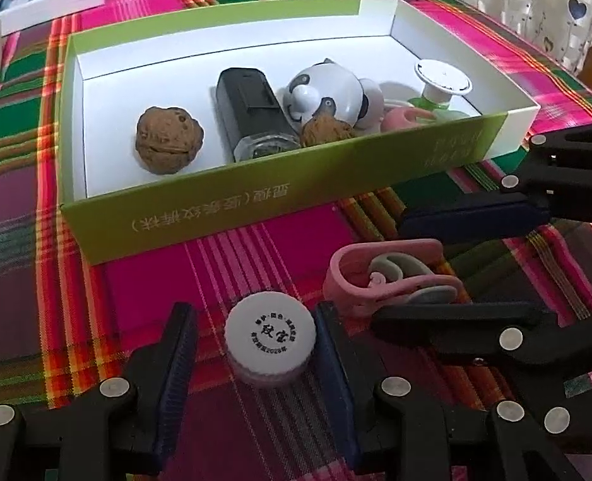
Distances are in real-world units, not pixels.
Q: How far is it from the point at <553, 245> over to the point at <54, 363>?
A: 22.5 cm
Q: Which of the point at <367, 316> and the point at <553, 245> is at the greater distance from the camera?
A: the point at <553, 245>
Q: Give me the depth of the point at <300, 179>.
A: 14.4 cm
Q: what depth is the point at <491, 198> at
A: 13.0 cm
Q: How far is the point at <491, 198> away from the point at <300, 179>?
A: 7.3 cm
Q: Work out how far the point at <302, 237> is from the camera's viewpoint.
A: 15.4 cm
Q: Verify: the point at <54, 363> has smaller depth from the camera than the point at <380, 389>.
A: no
